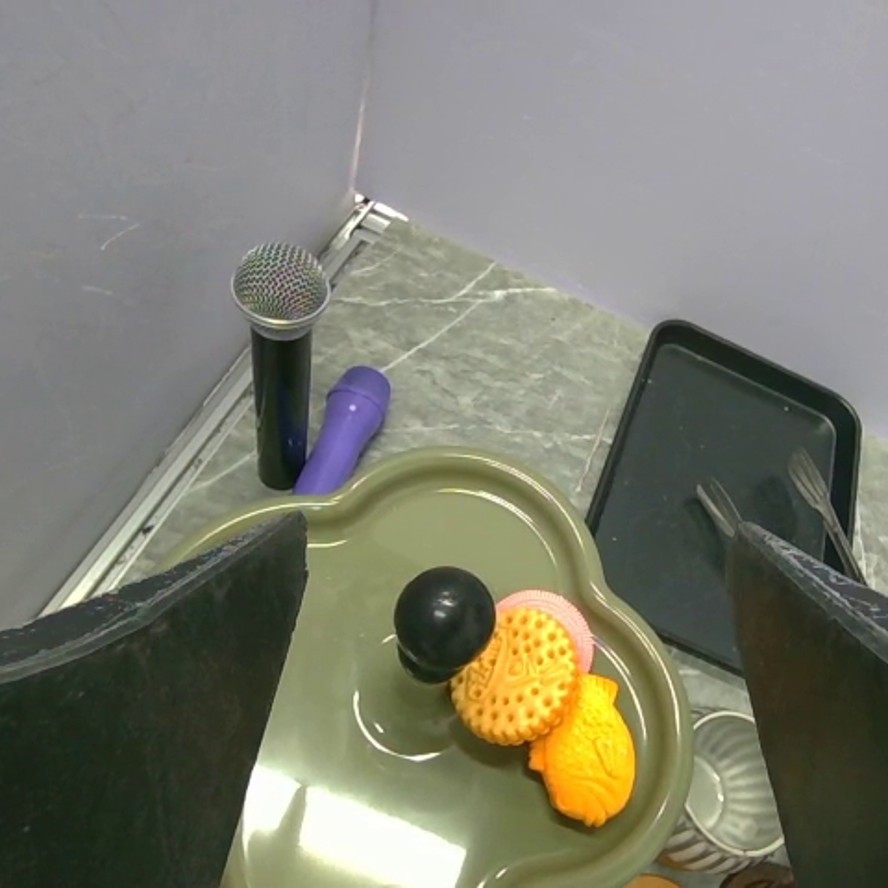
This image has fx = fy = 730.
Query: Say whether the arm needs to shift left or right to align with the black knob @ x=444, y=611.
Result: Left
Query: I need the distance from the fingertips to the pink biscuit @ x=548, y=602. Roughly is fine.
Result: 6 in
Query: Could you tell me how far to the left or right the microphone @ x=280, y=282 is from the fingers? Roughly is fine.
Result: Left by 6 in
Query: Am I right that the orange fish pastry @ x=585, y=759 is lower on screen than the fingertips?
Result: Yes
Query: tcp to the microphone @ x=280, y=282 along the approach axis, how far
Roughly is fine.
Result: 9 in
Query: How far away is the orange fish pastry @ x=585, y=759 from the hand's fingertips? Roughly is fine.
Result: 5 in
